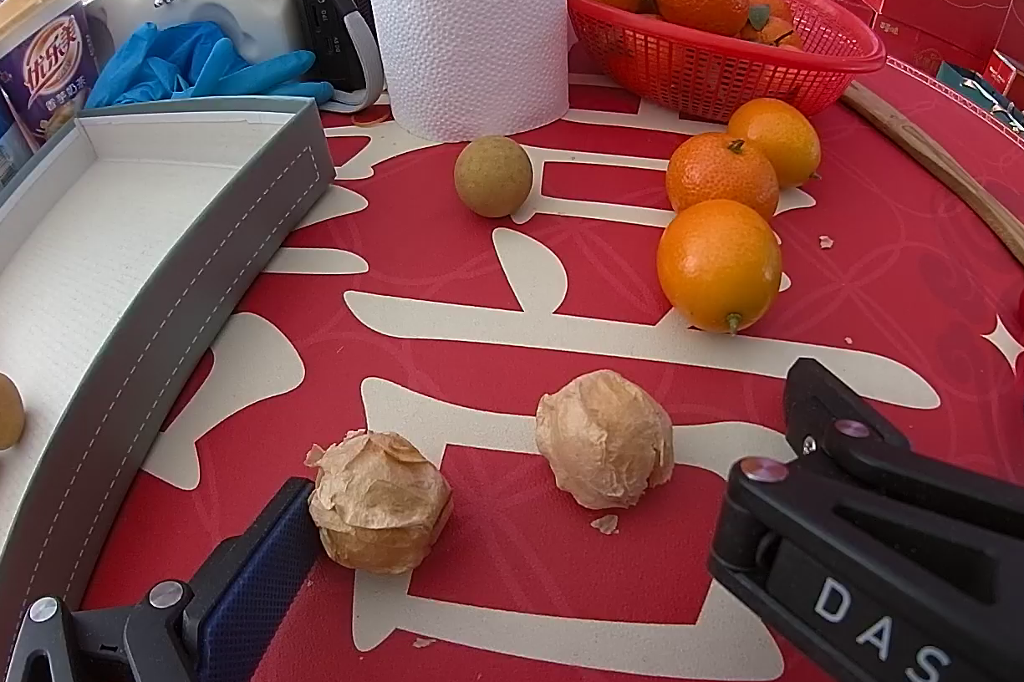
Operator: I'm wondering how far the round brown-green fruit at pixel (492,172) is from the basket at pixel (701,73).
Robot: Looks like 9.6 cm.
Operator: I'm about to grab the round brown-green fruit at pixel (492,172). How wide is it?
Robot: Approximately 2.5 cm.
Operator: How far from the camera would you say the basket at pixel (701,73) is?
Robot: It's roughly 17.6 cm from the lens.
